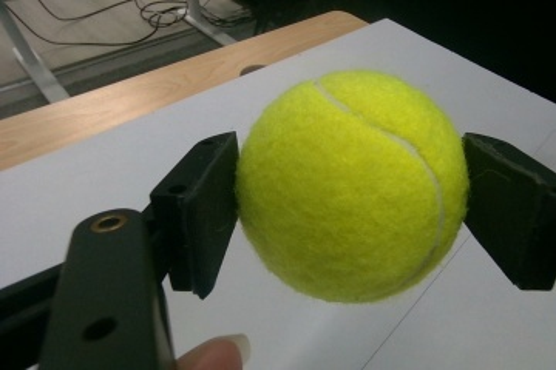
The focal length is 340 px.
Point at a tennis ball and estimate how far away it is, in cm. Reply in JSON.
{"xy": [352, 176], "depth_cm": 8.0}
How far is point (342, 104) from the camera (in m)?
0.09
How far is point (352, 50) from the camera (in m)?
0.47
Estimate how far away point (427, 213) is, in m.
0.08
